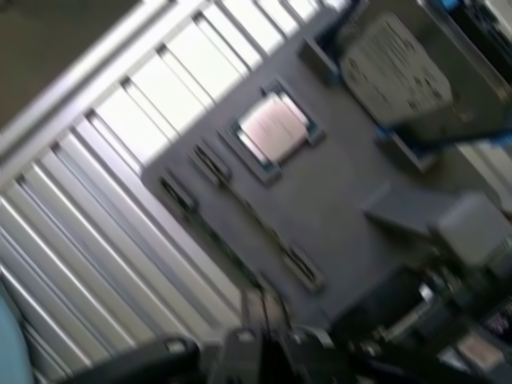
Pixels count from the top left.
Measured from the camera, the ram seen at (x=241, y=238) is 13.5 inches away.
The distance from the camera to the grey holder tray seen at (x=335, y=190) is 13.5 inches.
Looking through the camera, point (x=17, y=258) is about 13.4 inches away.
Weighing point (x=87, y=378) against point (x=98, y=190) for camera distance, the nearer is point (x=87, y=378).
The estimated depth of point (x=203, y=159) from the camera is 12.2 inches.
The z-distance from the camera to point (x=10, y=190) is 13.3 inches.
